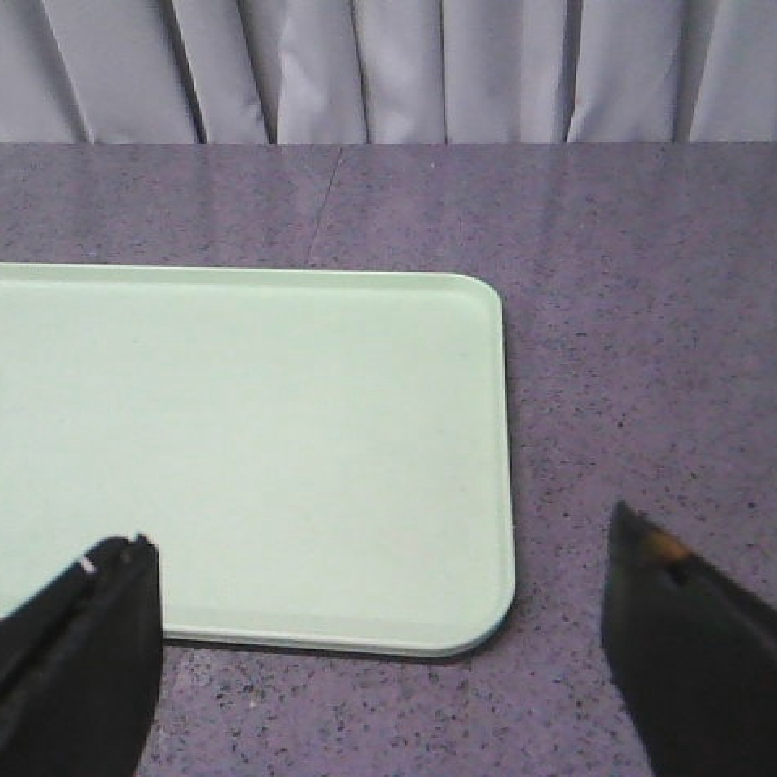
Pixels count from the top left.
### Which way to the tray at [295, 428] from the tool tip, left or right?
left

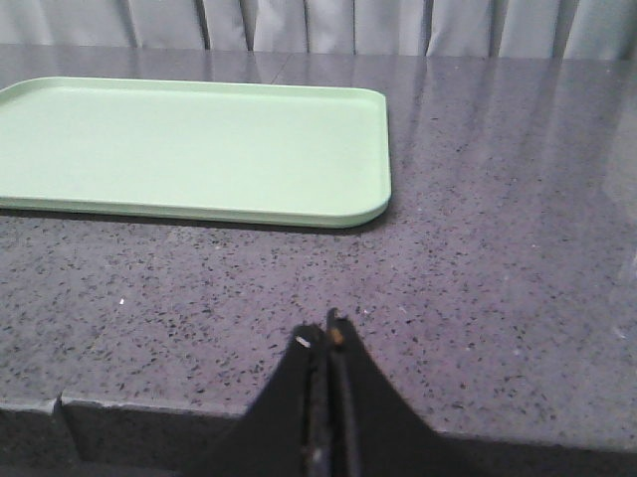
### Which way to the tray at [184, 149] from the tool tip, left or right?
left

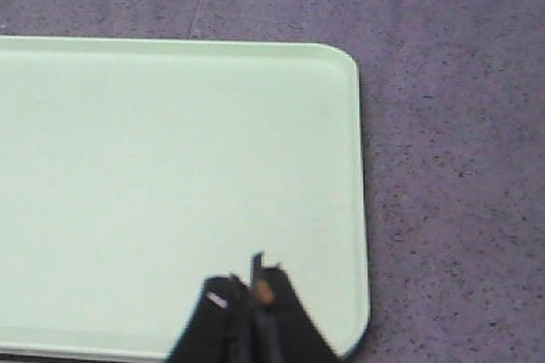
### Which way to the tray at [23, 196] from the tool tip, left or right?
left

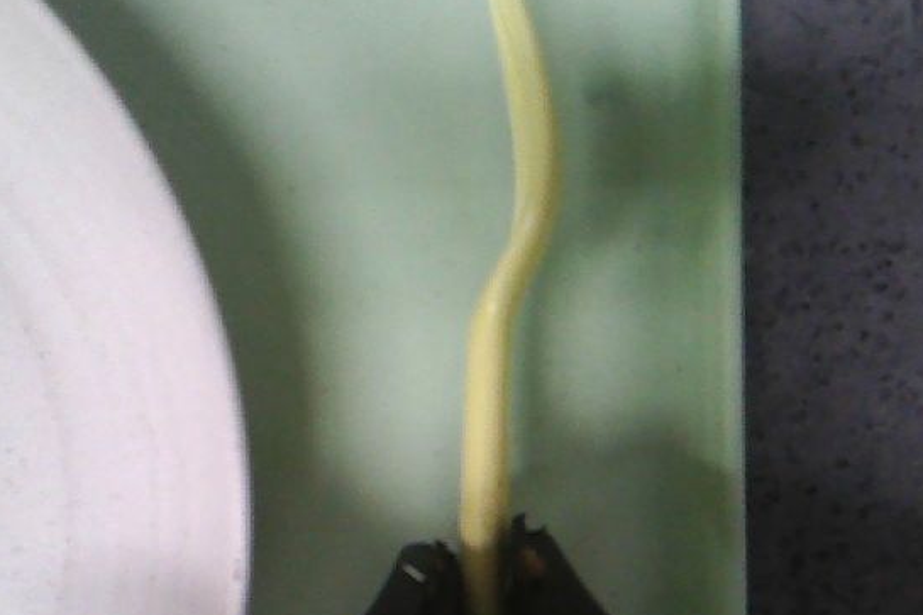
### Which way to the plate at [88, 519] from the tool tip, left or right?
left

